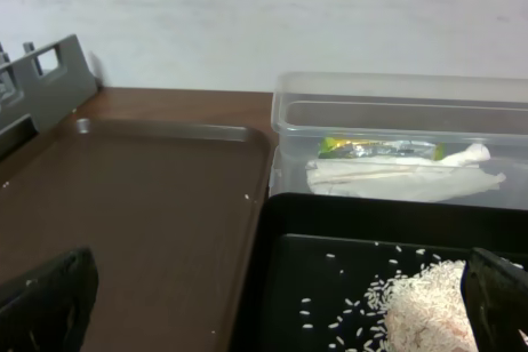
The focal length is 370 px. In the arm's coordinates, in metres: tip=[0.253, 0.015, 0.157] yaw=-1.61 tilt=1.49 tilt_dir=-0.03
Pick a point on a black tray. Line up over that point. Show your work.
Black tray: at (312, 226)
Going straight down, the gripper lands: below the picture
Error right in the picture ~ 0.027 m
Error up in the picture ~ 0.188 m
Picture right, in the arm's axes = (cos(yaw), sin(yaw)) = (cos(-1.61), sin(-1.61)) = (-0.039, -0.999)
Picture up, in the arm's axes = (-sin(yaw), cos(yaw)) = (0.999, -0.039)
Move = error right * picture right + error up * picture up = 0.027 * (-0.039, -0.999) + 0.188 * (0.999, -0.039) = (0.187, -0.034) m
New position = tip + move = (0.253, 0.015) + (0.187, -0.034) = (0.440, -0.019) m
Distance to move = sqrt(0.187**2 + (-0.034)**2) = 0.190 m
Lined up already (within 0.02 m)? 0.190 >= 0.02, so no
